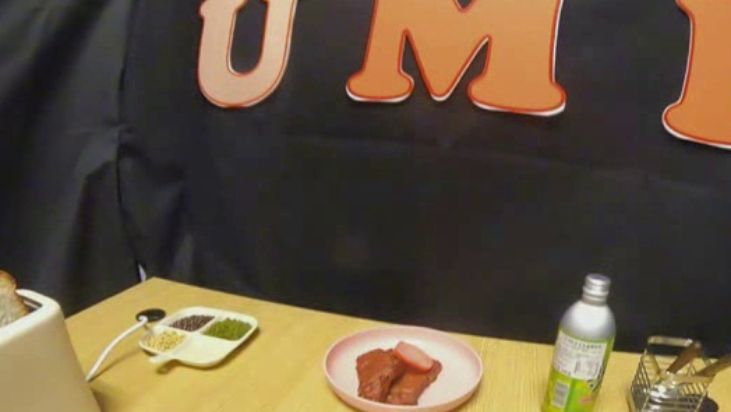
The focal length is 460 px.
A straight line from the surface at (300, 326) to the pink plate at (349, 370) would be eighteen centimetres long.
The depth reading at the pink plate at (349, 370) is fifty-six centimetres.
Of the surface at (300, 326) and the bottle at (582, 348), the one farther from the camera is the surface at (300, 326).
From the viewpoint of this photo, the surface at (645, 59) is fifty-nine centimetres away.
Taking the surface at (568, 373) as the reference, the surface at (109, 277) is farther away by seventy centimetres.
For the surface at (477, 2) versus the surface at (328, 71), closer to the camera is the surface at (477, 2).
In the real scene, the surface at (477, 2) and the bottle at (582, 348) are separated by sixty-four centimetres, point to point.
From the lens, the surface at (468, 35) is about seventy-one centimetres away.
